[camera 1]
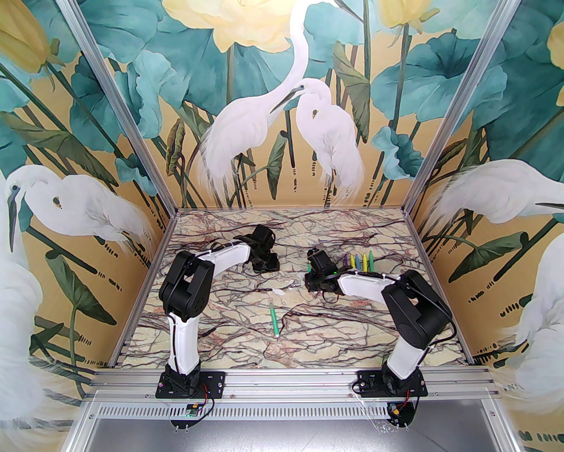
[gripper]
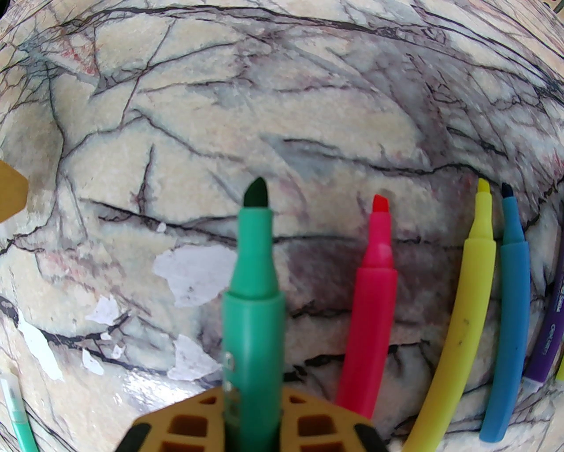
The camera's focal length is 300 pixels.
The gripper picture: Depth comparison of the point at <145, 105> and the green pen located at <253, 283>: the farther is the point at <145, 105>.
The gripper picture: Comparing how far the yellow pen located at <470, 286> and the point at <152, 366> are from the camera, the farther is the point at <152, 366>.
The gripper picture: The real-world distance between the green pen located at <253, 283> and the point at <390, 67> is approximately 12.2 centimetres.
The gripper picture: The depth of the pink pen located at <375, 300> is 8.8 centimetres.
